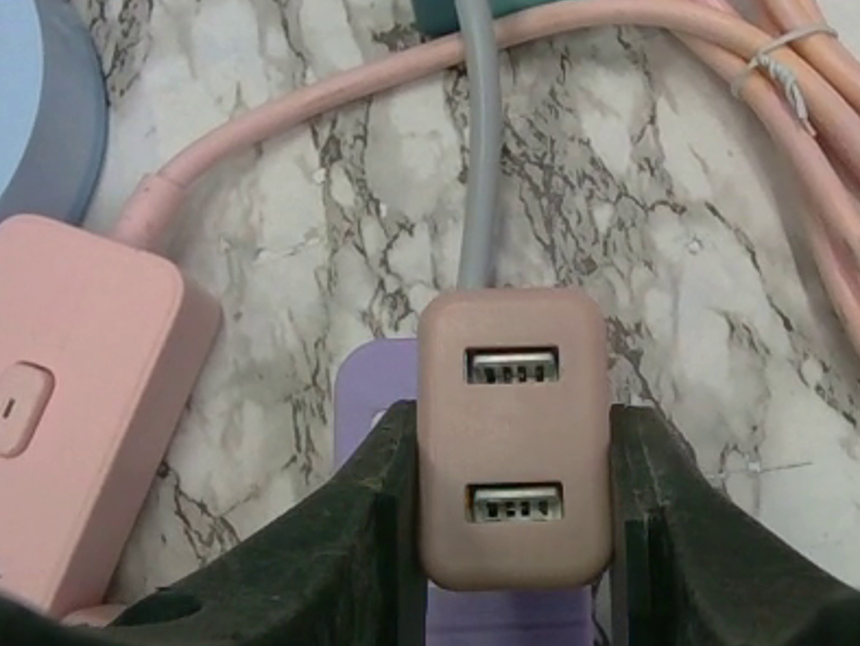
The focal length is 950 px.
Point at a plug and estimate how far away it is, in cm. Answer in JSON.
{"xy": [509, 341], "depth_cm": 12.7}
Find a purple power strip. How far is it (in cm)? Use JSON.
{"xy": [492, 631], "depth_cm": 17.6}
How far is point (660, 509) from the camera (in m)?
0.098
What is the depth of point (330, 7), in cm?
23.5
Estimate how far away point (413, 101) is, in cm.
23.0
